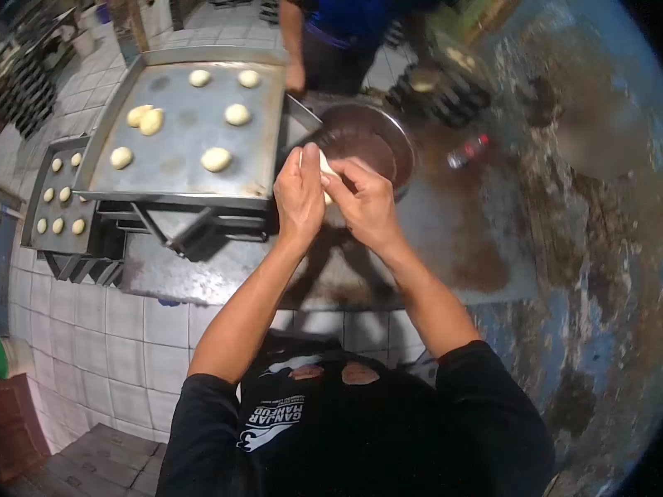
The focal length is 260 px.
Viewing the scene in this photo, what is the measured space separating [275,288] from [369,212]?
0.154m

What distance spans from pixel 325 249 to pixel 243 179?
1.120 ft

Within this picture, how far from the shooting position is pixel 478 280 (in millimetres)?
894

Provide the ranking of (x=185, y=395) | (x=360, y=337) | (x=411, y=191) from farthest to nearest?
(x=360, y=337) → (x=411, y=191) → (x=185, y=395)

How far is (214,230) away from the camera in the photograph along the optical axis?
1.948 feet

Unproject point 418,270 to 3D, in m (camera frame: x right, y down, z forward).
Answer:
(0.118, 0.030, 0.330)

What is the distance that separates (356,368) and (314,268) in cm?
39.2

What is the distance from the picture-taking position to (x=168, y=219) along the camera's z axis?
0.467 meters

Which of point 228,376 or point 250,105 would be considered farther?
point 250,105

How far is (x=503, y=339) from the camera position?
4.177 feet

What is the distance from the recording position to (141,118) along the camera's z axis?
41.6 centimetres

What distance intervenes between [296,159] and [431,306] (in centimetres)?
27.6

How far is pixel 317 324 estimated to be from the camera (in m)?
1.424

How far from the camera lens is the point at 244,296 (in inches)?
12.46

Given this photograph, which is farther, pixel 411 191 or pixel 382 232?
pixel 411 191

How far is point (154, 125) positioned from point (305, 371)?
0.603 metres

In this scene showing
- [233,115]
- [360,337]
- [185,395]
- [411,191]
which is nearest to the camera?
[185,395]

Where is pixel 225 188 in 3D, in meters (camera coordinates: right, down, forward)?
(-0.208, -0.119, 0.463)

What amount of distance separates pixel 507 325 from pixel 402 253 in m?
1.448

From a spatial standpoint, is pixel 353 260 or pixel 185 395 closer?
pixel 185 395

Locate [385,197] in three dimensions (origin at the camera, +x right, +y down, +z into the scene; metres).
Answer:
(0.067, -0.062, 0.305)

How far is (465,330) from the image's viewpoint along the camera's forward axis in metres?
0.336

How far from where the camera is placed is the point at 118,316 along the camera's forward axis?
1049 millimetres
